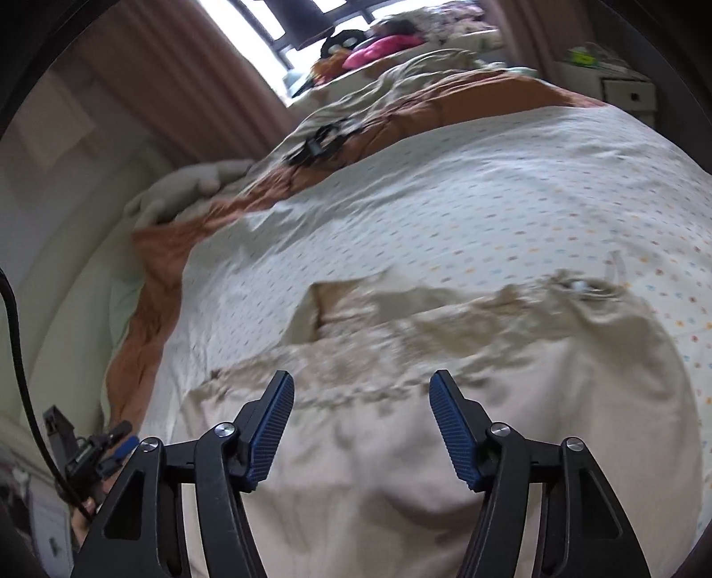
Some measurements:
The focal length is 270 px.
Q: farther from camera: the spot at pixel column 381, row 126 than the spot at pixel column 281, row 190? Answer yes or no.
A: No.
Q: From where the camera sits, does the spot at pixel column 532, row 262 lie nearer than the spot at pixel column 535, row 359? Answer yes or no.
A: No.
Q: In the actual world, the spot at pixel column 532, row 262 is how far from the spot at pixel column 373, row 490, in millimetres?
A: 271 mm.
